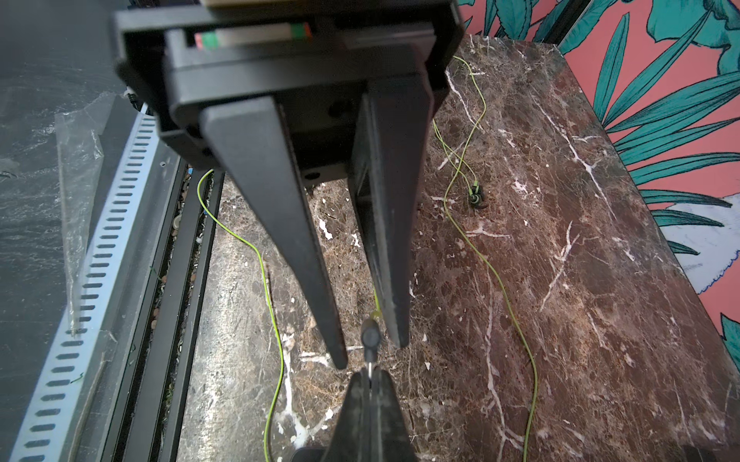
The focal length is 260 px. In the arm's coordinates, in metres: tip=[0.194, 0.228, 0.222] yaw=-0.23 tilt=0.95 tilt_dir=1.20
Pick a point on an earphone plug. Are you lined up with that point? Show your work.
Earphone plug: at (370, 335)
Going straight down, the gripper lands at: (331, 382)
Gap right in the image ≈ -0.002 m
Gap up in the image ≈ 0.014 m
Image right, in the arm's axes = (cos(yaw), sin(yaw)) = (cos(-0.23), sin(-0.23)) = (0.974, -0.228)
Image up, in the arm's axes = (-sin(yaw), cos(yaw)) = (0.228, 0.974)
Move = gap right × image right + gap up × image up = -0.002 × (0.974, -0.228) + 0.014 × (0.228, 0.974) = (0.001, 0.014) m
Goal = tip + move = (0.194, 0.228) + (0.001, 0.014) = (0.195, 0.242) m
Length of the move = √(0.001² + 0.014²) = 0.014 m
Lined up (within 0.02 m)? 0.014 < 0.02, so yes
